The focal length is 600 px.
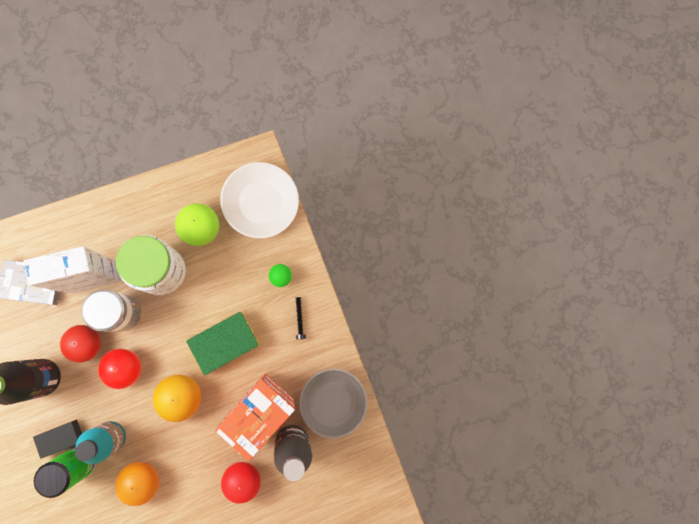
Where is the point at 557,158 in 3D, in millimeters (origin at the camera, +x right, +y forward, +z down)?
(669, 1913, -333)

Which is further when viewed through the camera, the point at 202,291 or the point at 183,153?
the point at 183,153

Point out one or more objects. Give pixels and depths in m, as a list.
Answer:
- ball [280, 275]: 1.061 m
- box [256, 417]: 0.902 m
- bottle [292, 452]: 0.888 m

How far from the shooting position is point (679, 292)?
6.235ft

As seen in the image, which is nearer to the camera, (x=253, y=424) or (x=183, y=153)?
(x=253, y=424)

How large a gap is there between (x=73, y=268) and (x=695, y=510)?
1889 mm

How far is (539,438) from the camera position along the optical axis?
5.883ft

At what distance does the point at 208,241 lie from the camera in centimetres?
105.6

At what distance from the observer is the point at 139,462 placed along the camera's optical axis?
3.301ft

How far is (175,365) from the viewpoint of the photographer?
1.064m

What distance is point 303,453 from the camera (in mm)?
905

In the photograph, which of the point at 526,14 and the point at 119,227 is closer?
the point at 119,227

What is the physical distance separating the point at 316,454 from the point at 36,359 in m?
0.508

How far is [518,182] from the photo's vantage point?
188.8 cm

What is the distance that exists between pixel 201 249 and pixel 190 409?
287mm

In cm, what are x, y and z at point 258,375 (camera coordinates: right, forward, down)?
(-16.5, 107.7, 20.5)

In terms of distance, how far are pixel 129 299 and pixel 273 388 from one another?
0.987ft

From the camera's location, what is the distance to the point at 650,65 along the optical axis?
1.990 metres
